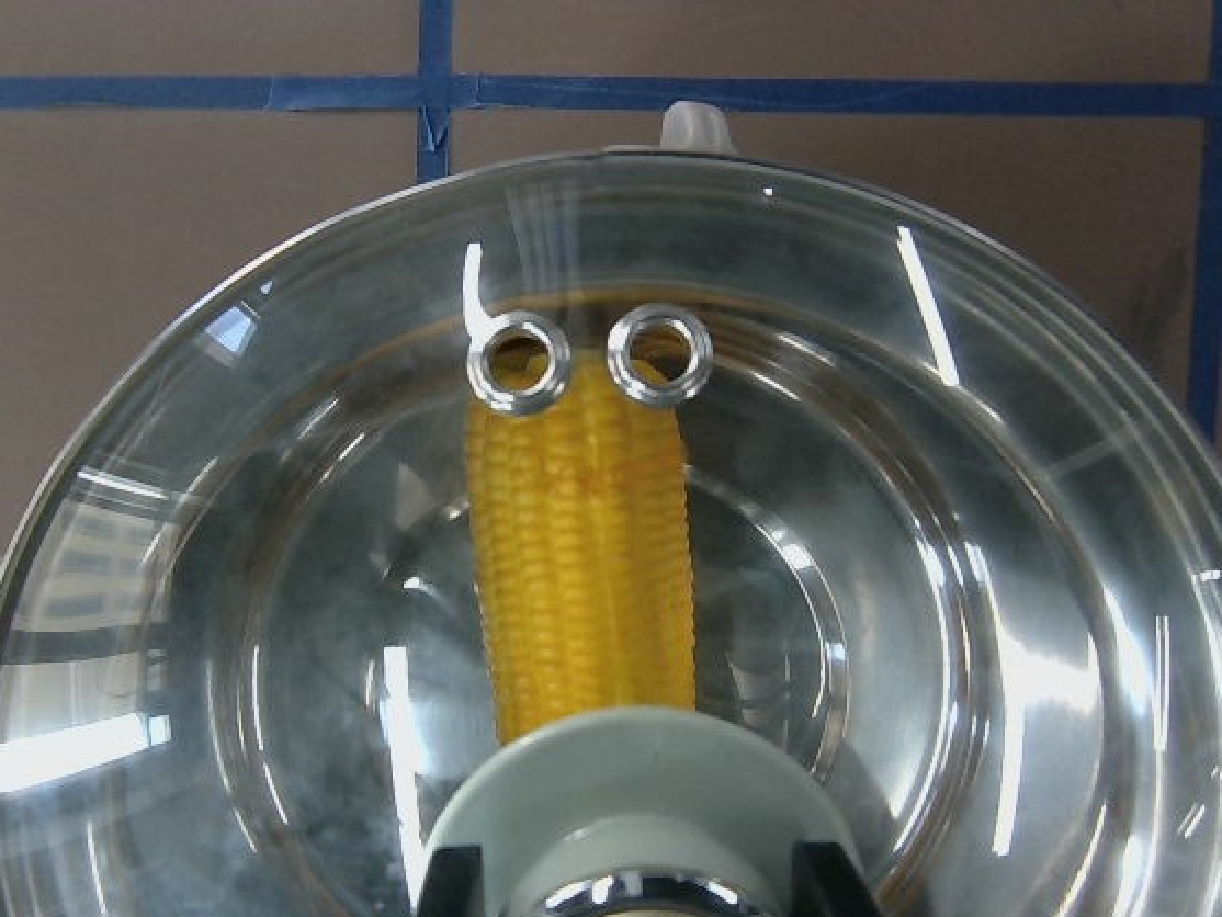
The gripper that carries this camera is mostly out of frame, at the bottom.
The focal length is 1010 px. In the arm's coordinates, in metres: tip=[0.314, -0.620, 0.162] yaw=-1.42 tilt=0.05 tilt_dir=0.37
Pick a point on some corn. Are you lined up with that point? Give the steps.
Corn: at (578, 492)
Spot straight below the gripper: (637, 900)
Gap right in the picture ~ -0.007 m
Gap up in the picture ~ 0.064 m
Picture right, in the arm's axes = (cos(yaw), sin(yaw)) = (cos(-1.42), sin(-1.42)) = (0.150, -0.989)
Picture up, in the arm's axes = (-sin(yaw), cos(yaw)) = (0.989, 0.150)
Move = gap right * picture right + gap up * picture up = -0.007 * (0.150, -0.989) + 0.064 * (0.989, 0.150) = (0.062, 0.017) m
New position = tip + move = (0.314, -0.620) + (0.062, 0.017) = (0.376, -0.603) m
Length of the move = sqrt(0.062**2 + 0.017**2) = 0.064 m
Lined up (within 0.02 m)? 0.064 >= 0.02, so no
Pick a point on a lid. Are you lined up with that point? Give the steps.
Lid: at (933, 582)
Spot straight below the gripper: (637, 900)
Gap right in the picture ~ 0.082 m
Gap up in the picture ~ 0.039 m
Picture right, in the arm's axes = (cos(yaw), sin(yaw)) = (cos(-1.42), sin(-1.42)) = (0.150, -0.989)
Picture up, in the arm's axes = (-sin(yaw), cos(yaw)) = (0.989, 0.150)
Move = gap right * picture right + gap up * picture up = 0.082 * (0.150, -0.989) + 0.039 * (0.989, 0.150) = (0.051, -0.075) m
New position = tip + move = (0.314, -0.620) + (0.051, -0.075) = (0.365, -0.695) m
Length of the move = sqrt(0.051**2 + (-0.075)**2) = 0.091 m
Lined up (within 0.02 m)? 0.091 >= 0.02, so no
